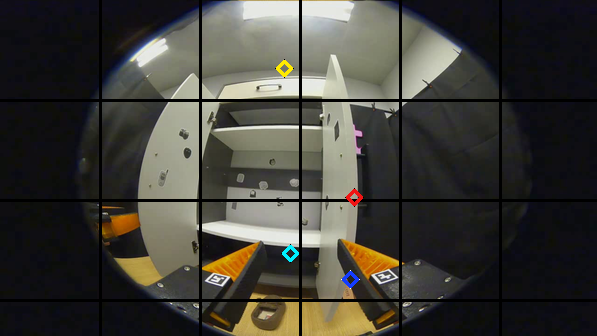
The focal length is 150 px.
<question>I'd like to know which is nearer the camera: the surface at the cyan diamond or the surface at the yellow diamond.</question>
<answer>surface at the cyan diamond</answer>
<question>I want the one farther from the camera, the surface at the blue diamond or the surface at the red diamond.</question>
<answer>surface at the red diamond</answer>
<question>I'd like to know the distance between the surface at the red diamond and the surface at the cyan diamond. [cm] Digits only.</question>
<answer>64.3</answer>
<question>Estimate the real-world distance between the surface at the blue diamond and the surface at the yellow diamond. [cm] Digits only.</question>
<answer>249.5</answer>
